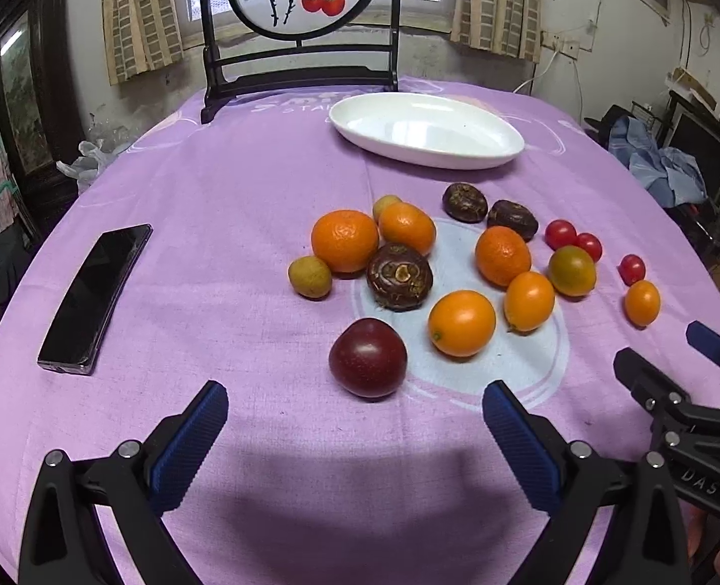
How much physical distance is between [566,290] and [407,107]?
1.244ft

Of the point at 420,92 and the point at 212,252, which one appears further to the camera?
the point at 420,92

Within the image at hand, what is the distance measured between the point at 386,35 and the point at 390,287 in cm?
114.4

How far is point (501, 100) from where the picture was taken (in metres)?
0.513

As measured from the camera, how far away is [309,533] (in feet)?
0.367

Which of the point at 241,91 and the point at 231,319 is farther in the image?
the point at 241,91

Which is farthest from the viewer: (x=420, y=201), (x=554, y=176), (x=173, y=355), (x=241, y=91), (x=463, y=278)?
(x=241, y=91)

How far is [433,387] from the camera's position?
16.2cm

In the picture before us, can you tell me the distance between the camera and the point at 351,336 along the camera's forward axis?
14.6cm

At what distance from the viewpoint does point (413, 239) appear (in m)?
0.206

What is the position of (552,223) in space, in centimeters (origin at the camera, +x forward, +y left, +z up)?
(23.5, -17.3, 6.2)

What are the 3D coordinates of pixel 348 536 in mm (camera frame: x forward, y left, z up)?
(112, 5, -114)

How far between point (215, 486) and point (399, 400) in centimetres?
10.9

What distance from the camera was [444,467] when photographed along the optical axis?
0.133m

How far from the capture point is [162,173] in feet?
1.034

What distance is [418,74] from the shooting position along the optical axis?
0.964 m

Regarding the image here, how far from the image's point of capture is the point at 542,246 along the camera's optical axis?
0.242 meters

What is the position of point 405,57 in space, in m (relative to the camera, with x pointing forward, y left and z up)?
(0.909, -0.177, 0.884)

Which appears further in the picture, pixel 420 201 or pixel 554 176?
pixel 554 176

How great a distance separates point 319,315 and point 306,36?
20.41 inches

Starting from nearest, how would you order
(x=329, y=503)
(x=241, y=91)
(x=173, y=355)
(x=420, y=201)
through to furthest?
1. (x=329, y=503)
2. (x=173, y=355)
3. (x=420, y=201)
4. (x=241, y=91)

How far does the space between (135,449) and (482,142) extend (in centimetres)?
46.7

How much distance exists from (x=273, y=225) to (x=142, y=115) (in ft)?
4.397
